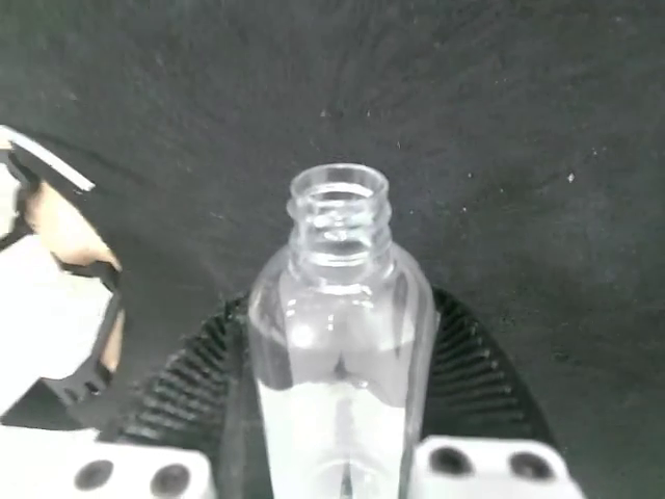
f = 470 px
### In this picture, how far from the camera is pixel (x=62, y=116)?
16.1 centimetres

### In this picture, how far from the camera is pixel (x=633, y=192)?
13.8 centimetres

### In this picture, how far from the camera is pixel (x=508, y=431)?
8.3 centimetres

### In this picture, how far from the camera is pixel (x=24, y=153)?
17.1 centimetres

